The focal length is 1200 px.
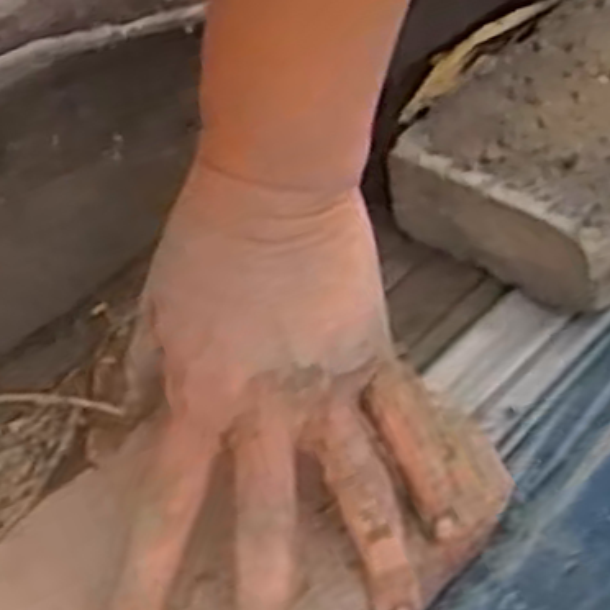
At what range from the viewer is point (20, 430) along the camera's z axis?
19.81 inches

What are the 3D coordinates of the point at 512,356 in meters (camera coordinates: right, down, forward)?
(0.089, 0.022, 0.525)

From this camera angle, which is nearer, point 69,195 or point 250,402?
point 250,402

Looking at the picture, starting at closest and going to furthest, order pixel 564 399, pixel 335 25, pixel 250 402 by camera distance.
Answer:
pixel 335 25 < pixel 250 402 < pixel 564 399

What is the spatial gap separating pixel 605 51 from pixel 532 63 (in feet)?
0.120

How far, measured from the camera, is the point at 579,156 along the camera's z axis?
0.520m

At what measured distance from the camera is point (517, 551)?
43.5 cm

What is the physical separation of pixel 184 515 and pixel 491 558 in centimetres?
11.7

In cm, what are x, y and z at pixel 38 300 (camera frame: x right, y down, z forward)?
(-10.9, -0.2, 49.2)

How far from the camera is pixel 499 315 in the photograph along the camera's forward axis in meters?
0.538

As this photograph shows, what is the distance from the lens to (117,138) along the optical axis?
49.4 cm

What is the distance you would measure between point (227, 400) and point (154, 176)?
0.144m

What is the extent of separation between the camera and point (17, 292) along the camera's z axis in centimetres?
48.6

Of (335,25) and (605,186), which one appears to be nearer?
(335,25)

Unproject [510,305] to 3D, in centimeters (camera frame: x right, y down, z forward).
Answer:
(9.1, 0.0, 53.7)

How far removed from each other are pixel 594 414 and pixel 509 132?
13.7cm

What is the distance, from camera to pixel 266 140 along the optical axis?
361mm

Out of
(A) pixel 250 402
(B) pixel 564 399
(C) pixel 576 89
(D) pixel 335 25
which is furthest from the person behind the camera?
(C) pixel 576 89

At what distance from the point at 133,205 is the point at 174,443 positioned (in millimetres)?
143

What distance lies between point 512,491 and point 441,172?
0.476 ft

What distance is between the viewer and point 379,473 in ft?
1.314

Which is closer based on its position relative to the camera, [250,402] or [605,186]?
[250,402]

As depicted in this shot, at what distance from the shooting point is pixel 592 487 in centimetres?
43.5
